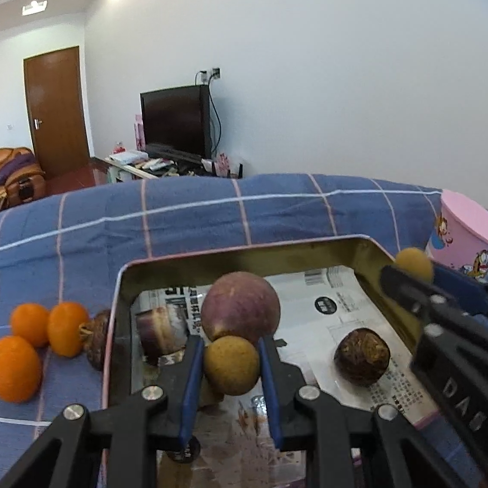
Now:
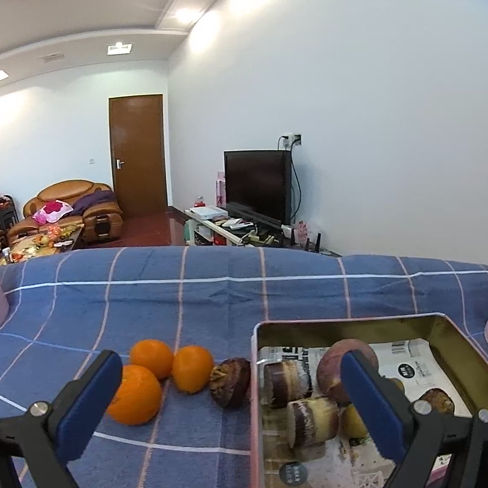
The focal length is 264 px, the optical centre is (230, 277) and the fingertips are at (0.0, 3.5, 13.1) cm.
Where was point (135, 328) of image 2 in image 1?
[24, 293]
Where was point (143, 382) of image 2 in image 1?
[13, 353]
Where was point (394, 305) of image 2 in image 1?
[307, 228]
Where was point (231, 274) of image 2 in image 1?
[109, 213]
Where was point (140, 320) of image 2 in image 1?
[26, 283]
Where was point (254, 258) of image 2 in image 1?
[134, 191]
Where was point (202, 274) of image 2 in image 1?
[80, 219]
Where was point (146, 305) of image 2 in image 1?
[30, 265]
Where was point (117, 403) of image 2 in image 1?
out of view
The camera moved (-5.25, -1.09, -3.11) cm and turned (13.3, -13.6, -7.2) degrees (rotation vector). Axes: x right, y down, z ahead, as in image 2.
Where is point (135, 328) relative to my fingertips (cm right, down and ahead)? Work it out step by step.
Same point in image 1: (24, 293)
Lens distortion: too large to triangulate
Depth ≈ 26.2 cm
Right of the camera ≈ -10.0 cm
Down from the camera ≈ 5.5 cm
Offset = (right, down, depth) - fingertips = (-10.0, 5.5, 26.2) - (0.0, 3.5, 13.1) = (-10.0, 2.0, 13.1) cm
Between the fingers? no
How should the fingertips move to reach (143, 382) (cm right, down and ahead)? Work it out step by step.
Same point in image 1: (13, 353)
Lens distortion: too large to triangulate
Depth ≈ 17.0 cm
Right of the camera ≈ -6.2 cm
Down from the camera ≈ 7.5 cm
Offset = (right, down, depth) - fingertips = (-6.2, 7.5, 17.0) - (0.0, 3.5, 13.1) = (-6.2, 4.0, 3.9) cm
Between the fingers? no
